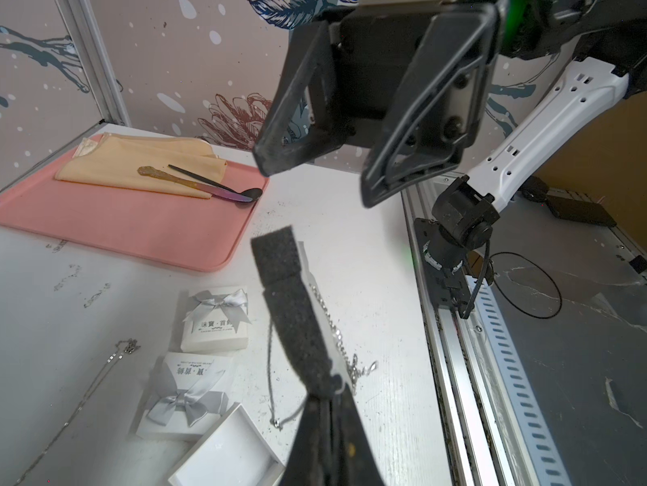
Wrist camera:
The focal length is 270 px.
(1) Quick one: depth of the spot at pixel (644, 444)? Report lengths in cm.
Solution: 35.1 centimeters
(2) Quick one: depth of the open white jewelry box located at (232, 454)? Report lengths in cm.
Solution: 28.3 centimeters
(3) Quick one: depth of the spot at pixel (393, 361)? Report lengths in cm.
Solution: 37.6 centimeters
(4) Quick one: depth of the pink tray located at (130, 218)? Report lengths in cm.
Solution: 46.4 centimeters
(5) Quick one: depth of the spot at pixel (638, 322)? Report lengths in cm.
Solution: 48.4 centimeters
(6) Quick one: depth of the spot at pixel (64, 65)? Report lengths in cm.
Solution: 56.5 centimeters
